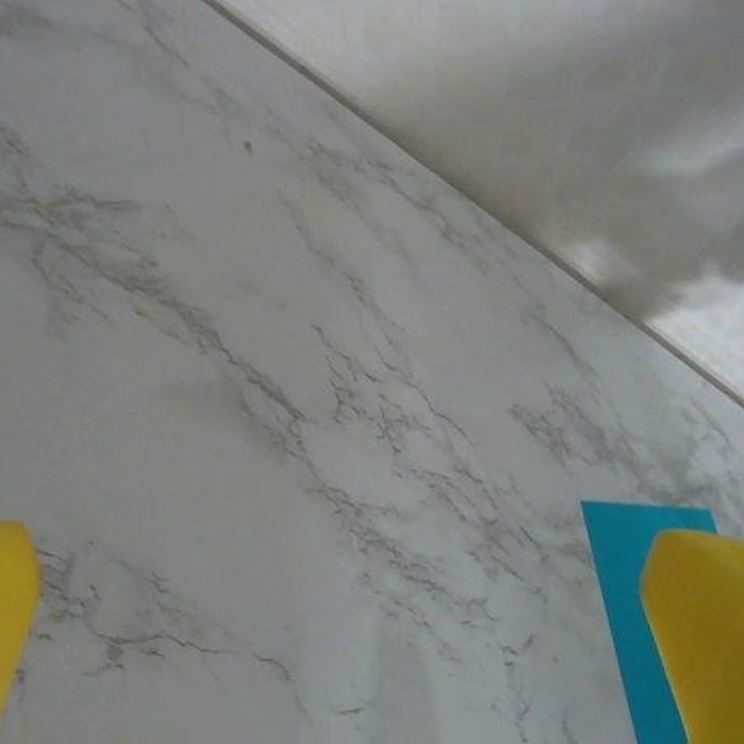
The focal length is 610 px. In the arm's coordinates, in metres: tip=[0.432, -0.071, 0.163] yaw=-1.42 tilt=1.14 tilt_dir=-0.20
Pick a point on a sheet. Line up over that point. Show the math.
Sheet: pixel (622, 613)
Spot straight below the gripper: (70, 629)
Offset right in the picture ≈ 0.338 m
Offset up in the picture ≈ 0.034 m
Picture right, in the arm's axes = (cos(yaw), sin(yaw)) = (cos(-1.42), sin(-1.42)) = (0.150, -0.989)
Picture up, in the arm's axes = (-sin(yaw), cos(yaw)) = (0.989, 0.150)
Move = offset right × picture right + offset up × picture up = 0.338 × (0.150, -0.989) + 0.034 × (0.989, 0.150) = (0.084, -0.329) m
New position = tip + move = (0.432, -0.071) + (0.084, -0.329) = (0.516, -0.400) m
Length of the move = √(0.084² + (-0.329)²) = 0.340 m
Lined up already (within 0.02 m)? 0.340 ≥ 0.02, so no
